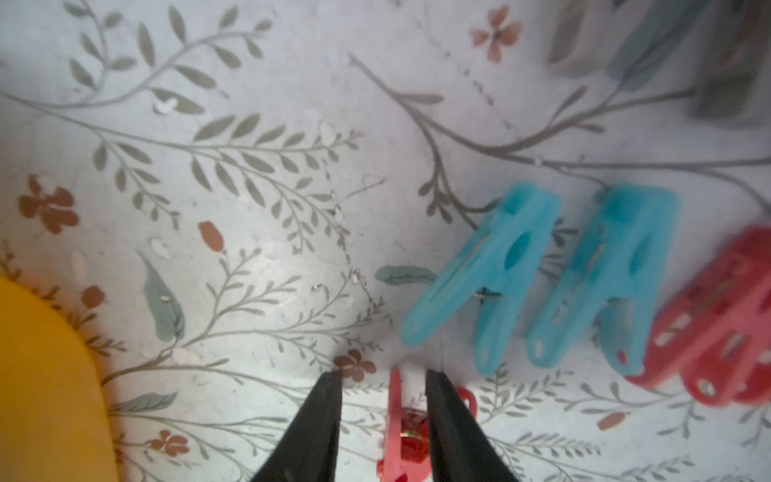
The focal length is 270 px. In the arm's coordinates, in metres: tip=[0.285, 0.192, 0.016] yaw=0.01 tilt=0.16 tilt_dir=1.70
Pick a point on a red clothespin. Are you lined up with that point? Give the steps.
Red clothespin: at (405, 464)
Spot straight below the gripper: (384, 380)
Error right in the picture ≈ 0.008 m
Error up in the picture ≈ -0.025 m
Picture right, in the arm's axes = (cos(yaw), sin(yaw)) = (cos(0.01), sin(0.01)) = (1.000, 0.010)
Picture up, in the arm's axes = (-sin(yaw), cos(yaw)) = (-0.010, 1.000)
Move = error right × picture right + error up × picture up = 0.008 × (1.000, 0.010) + (-0.025) × (-0.010, 1.000) = (0.008, -0.025) m
New position = tip + move = (0.285, 0.192) + (0.008, -0.025) = (0.293, 0.167) m
Length of the move = √(0.008² + (-0.025)²) = 0.026 m
Lined up (within 0.02 m)? 0.026 ≥ 0.02, so no
